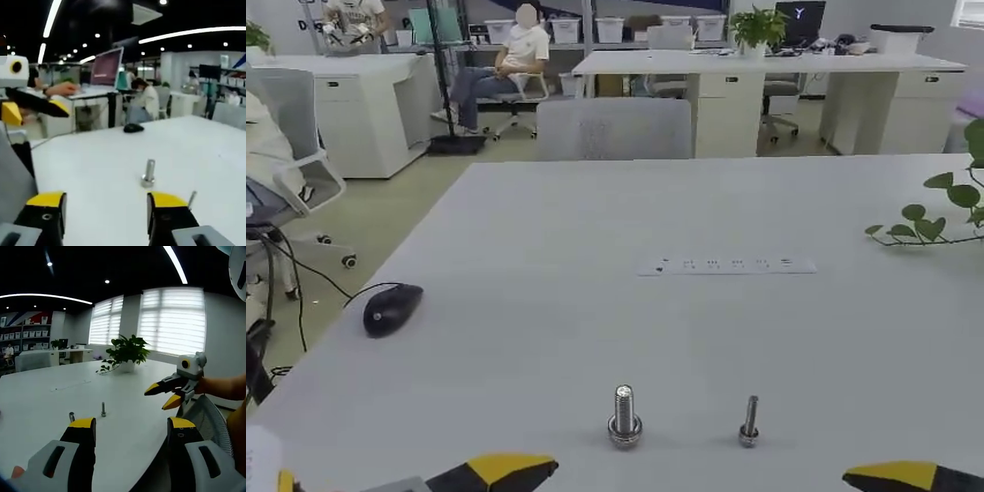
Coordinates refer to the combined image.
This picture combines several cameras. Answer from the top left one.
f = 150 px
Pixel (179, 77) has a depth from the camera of 177 inches.
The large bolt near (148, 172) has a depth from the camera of 13 inches.
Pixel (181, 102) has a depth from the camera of 101 inches.
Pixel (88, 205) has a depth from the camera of 11 inches.
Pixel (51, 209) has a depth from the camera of 3 inches.
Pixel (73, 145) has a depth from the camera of 21 inches.
